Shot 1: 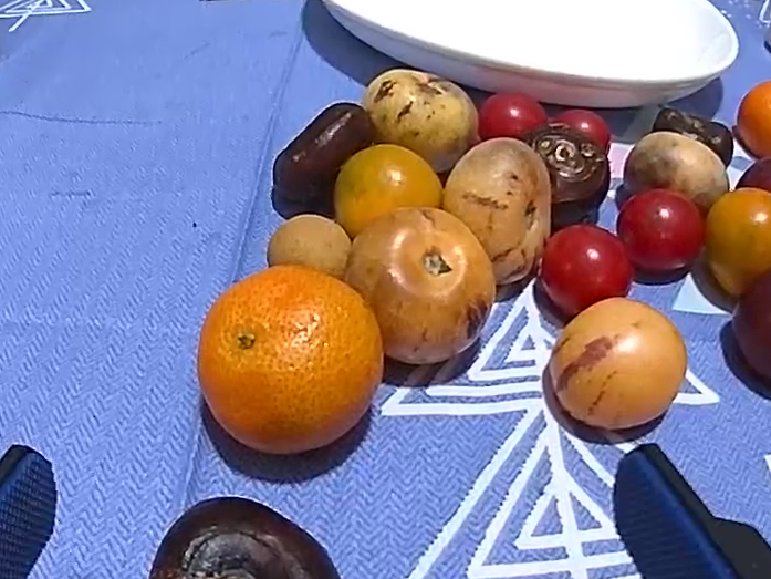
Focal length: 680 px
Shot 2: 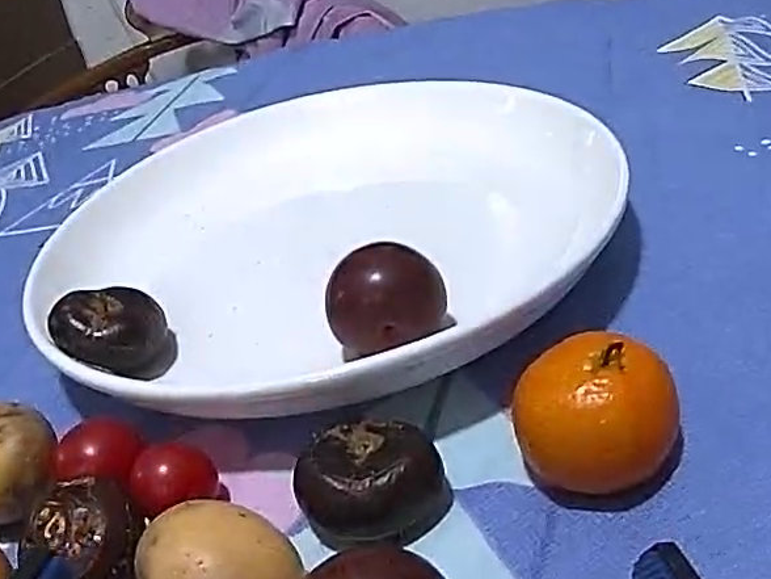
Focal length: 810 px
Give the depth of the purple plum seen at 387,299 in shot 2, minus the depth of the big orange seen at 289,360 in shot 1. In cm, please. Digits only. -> 10.2
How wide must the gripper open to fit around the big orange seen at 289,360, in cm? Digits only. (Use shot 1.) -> 4.5
